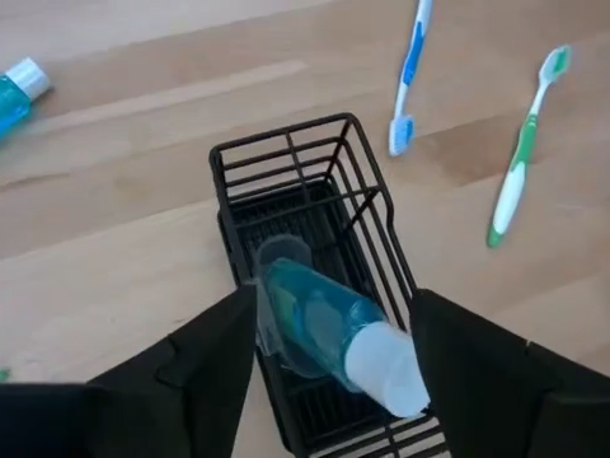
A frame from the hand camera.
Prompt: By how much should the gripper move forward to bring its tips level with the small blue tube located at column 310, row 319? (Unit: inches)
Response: About 1.7 in, forward only.

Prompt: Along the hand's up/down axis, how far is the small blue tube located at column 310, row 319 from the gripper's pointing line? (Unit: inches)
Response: 1.2 in down in the tool frame.

